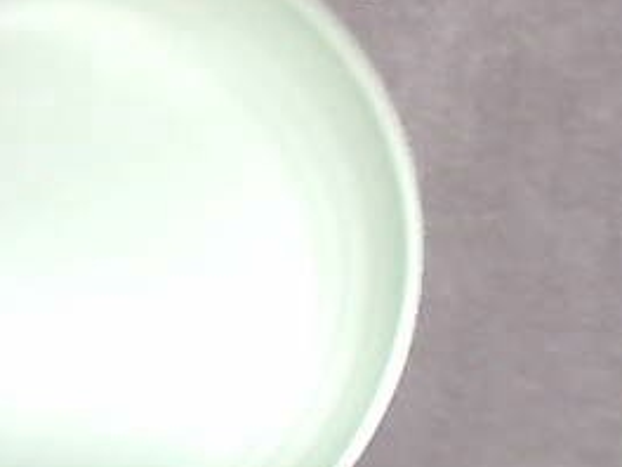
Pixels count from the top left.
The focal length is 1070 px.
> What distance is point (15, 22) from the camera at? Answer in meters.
That's 0.295 meters.
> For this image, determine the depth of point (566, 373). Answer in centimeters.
39.8 centimeters from the camera.
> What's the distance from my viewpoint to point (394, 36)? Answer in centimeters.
Looks like 48.3 centimeters.
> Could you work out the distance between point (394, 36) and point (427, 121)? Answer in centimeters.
That's roughly 4.6 centimeters.
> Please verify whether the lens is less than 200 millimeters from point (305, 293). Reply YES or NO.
NO
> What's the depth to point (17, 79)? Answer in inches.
Approximately 11.5 inches.
